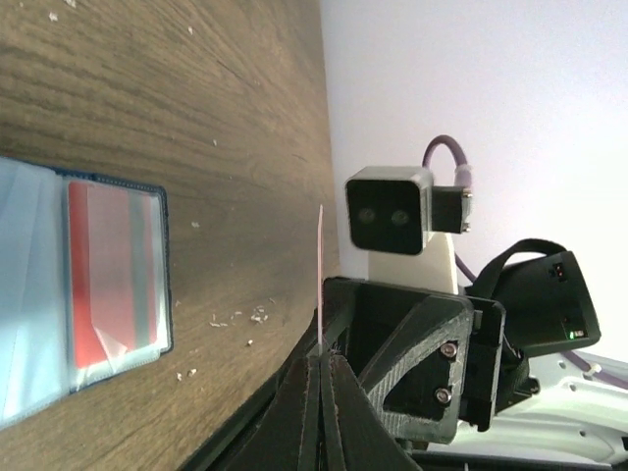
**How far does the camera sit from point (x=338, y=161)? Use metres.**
About 0.788 m.

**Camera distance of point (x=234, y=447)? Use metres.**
About 0.318 m.

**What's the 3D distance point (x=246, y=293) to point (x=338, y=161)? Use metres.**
About 0.490 m.

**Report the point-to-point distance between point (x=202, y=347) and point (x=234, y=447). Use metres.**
About 0.101 m.

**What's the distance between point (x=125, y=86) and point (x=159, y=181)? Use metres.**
About 0.058 m.

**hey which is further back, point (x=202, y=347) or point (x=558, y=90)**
Point (x=558, y=90).

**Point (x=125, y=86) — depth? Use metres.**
About 0.224 m.

